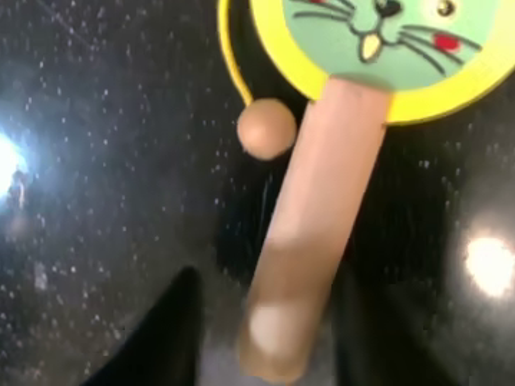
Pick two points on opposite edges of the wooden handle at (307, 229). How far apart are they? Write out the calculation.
Actual size ~ 1.3 cm
Opposite edges: (273, 218), (346, 243)
Apparent size = sqrt((346 - 273)**2 + (243 - 218)**2) = 77 px
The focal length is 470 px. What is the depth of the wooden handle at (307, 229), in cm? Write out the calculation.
Depth = focal length * actual size / apparent size = 470 * 1.3 / 77 = 7.9 cm
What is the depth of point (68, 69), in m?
0.104
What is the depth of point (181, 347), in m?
0.068
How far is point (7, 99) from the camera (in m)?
0.108
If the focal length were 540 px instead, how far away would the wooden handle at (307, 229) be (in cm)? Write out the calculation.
Depth = focal length * actual size / apparent size = 540 * 1.3 / 77 = 9.1 cm
